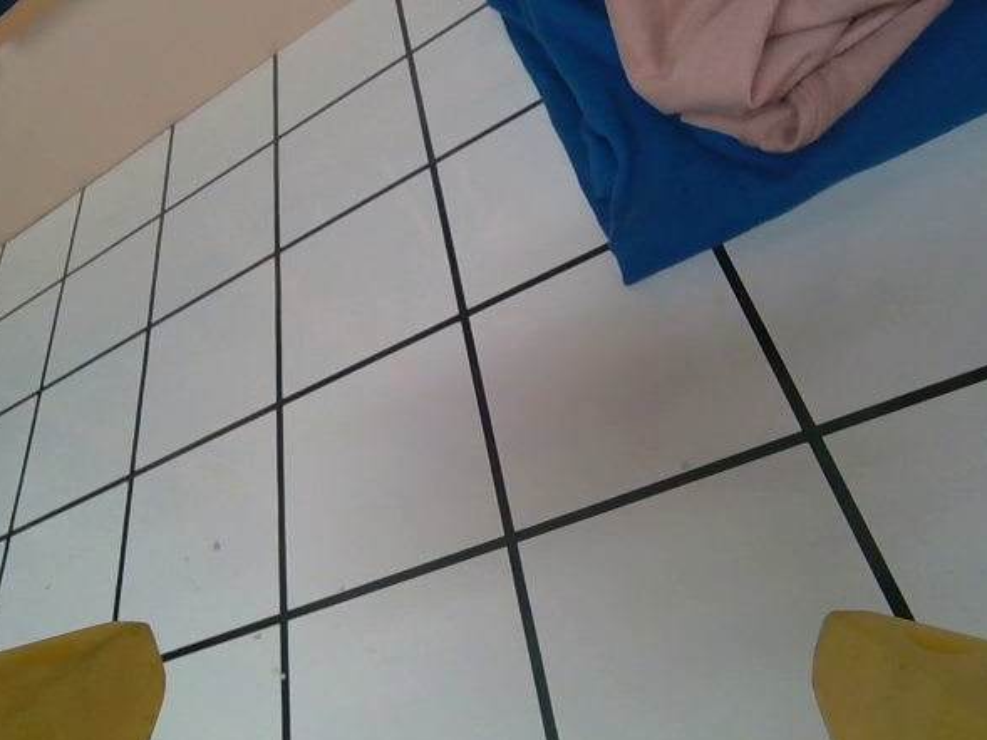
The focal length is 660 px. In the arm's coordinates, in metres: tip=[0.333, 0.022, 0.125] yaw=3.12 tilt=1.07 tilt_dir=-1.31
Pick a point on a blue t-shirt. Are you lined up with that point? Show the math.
Blue t-shirt: pixel (723, 168)
Where the gripper would land, going straight down: (676, 720)
Error right in the picture ~ 0.049 m
Error up in the picture ~ 0.164 m
Picture right, in the arm's axes = (cos(yaw), sin(yaw)) = (cos(3.12), sin(3.12)) = (-1.000, 0.022)
Picture up, in the arm's axes = (-sin(yaw), cos(yaw)) = (-0.022, -1.000)
Move = error right * picture right + error up * picture up = 0.049 * (-1.000, 0.022) + 0.164 * (-0.022, -1.000) = (-0.053, -0.163) m
Goal = tip + move = (0.333, 0.022) + (-0.053, -0.163) = (0.280, -0.141) m
Length of the move = sqrt((-0.053)**2 + (-0.163)**2) = 0.171 m
Lined up (within 0.02 m)? 0.171 >= 0.02, so no
